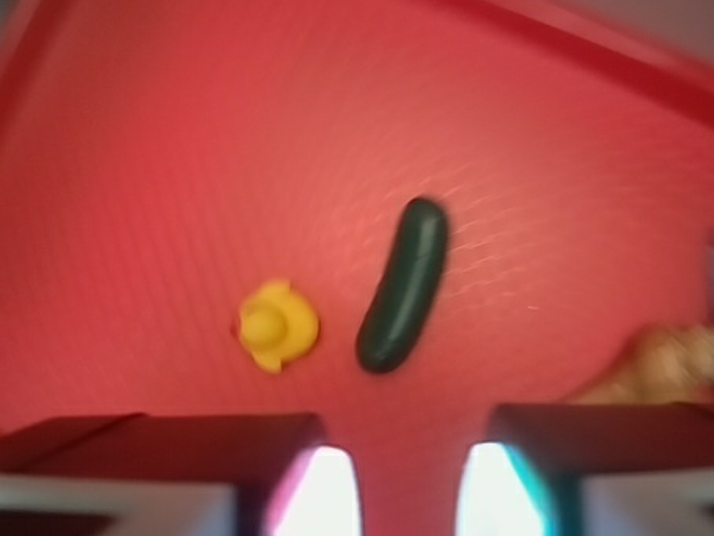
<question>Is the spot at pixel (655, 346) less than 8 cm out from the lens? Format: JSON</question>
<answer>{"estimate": false}</answer>
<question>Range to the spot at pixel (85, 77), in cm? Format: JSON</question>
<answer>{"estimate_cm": 25}</answer>
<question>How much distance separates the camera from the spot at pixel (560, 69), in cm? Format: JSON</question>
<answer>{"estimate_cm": 22}</answer>
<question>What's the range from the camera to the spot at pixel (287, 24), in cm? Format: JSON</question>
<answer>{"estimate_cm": 24}</answer>
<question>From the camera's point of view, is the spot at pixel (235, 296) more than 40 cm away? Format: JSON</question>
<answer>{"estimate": false}</answer>
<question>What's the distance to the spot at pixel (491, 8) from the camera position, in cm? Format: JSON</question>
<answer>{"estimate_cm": 22}</answer>
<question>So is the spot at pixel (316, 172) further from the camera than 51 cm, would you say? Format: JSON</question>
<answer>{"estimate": false}</answer>
